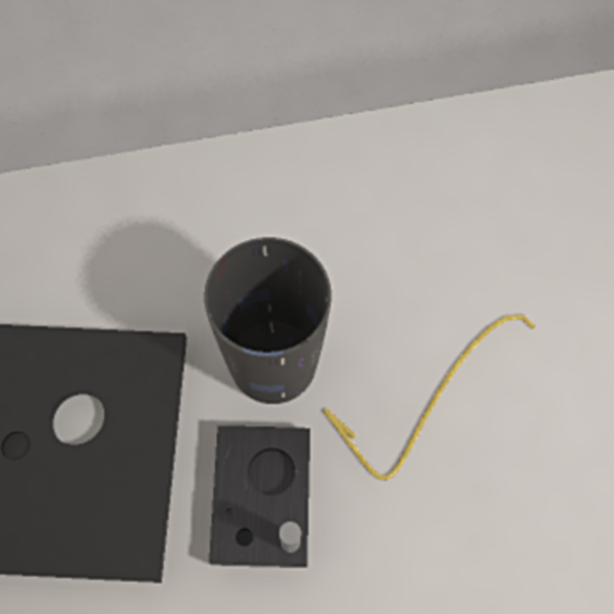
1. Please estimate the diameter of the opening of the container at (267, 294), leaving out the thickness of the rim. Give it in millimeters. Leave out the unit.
73
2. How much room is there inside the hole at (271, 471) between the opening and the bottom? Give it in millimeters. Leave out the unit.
12
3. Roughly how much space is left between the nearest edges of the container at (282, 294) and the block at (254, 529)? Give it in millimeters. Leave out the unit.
21
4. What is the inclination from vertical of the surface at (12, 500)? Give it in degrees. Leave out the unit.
90
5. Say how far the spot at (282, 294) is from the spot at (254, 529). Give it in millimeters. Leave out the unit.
164
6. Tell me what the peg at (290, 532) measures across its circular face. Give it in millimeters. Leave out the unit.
13
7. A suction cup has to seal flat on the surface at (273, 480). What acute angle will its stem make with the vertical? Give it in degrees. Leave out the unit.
0
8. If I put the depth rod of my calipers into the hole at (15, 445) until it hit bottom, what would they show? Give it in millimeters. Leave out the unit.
5
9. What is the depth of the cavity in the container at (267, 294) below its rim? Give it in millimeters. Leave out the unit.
134
